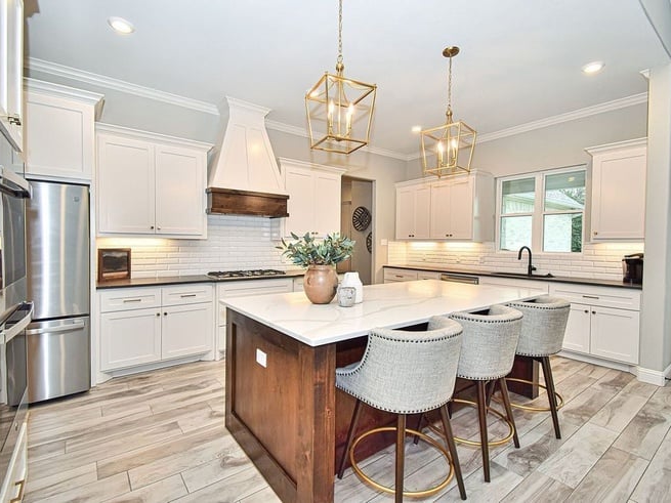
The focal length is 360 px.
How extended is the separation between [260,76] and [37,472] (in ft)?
11.3

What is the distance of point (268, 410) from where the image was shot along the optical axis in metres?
1.97

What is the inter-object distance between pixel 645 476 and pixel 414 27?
322 cm

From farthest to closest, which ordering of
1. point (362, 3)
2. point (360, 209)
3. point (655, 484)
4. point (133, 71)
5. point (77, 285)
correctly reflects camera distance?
1. point (360, 209)
2. point (133, 71)
3. point (77, 285)
4. point (362, 3)
5. point (655, 484)

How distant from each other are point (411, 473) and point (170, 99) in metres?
4.20

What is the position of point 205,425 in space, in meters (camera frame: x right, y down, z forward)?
(-0.92, 1.24, 2.54)

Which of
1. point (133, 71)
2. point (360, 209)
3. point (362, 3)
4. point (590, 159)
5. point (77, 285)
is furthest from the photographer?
point (360, 209)

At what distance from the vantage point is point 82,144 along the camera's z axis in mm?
2954

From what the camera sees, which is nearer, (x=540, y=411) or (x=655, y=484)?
(x=655, y=484)

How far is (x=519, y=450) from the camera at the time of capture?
7.39 feet

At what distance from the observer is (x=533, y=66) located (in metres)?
3.24

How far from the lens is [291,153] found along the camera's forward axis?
5050 mm

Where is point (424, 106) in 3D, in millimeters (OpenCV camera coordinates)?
(1045, -1707, 4189)

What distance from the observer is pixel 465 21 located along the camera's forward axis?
2593 mm

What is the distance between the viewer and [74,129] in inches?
115

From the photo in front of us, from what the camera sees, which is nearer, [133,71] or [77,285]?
[77,285]

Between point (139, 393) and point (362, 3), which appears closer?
point (362, 3)

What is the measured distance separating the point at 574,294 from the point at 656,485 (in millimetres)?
2297

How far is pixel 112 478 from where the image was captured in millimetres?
1966

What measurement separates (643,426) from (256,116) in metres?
4.57

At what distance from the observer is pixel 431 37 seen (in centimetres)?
279

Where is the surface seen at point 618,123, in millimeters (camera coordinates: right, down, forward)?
(3214, -1456, 4063)

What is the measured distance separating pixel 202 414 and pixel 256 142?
297 centimetres
